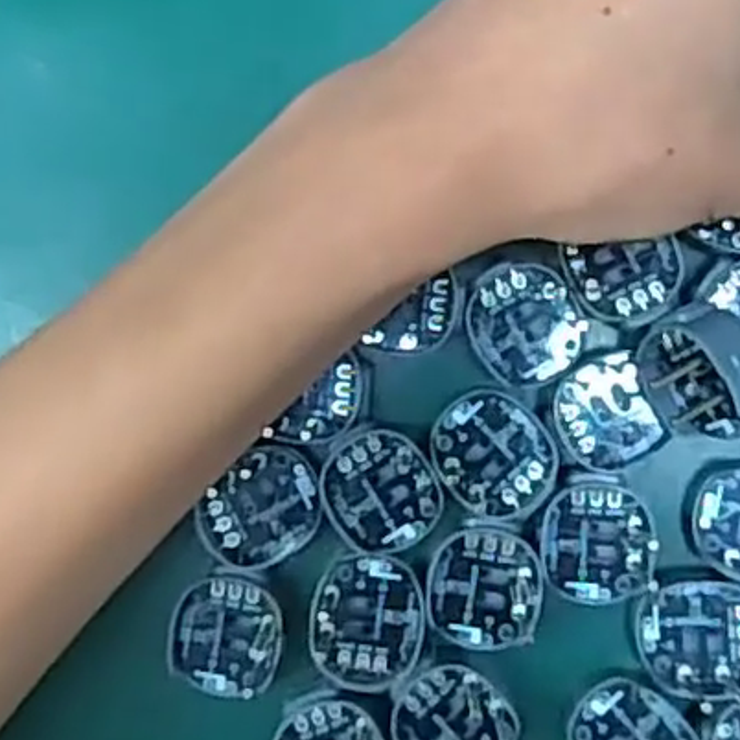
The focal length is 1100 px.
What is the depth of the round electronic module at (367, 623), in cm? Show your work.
Edge pixels: (365, 554), (365, 693)
True size ≈ 3.0 cm
Apparent size = 693 - 554 = 139 px
Depth = focal length × true size / apparent size = 1100 × 3.0 / 139 = 23.7 cm
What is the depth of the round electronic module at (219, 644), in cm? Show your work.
Edge pixels: (226, 572), (226, 699)
True size ≈ 2.8 cm
Apparent size = 699 - 572 = 127 px
Depth = focal length × true size / apparent size = 1100 × 2.8 / 127 = 24.3 cm
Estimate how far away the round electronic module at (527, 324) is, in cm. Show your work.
Edge pixels: (523, 261), (523, 389)
True size ≈ 2.8 cm
Apparent size = 389 - 261 = 128 px
Depth = focal length × true size / apparent size = 1100 × 2.8 / 128 = 24.1 cm
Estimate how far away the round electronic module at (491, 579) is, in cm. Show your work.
Edge pixels: (484, 523), (484, 652)
True size ≈ 2.8 cm
Apparent size = 652 - 523 = 129 px
Depth = focal length × true size / apparent size = 1100 × 2.8 / 129 = 23.9 cm
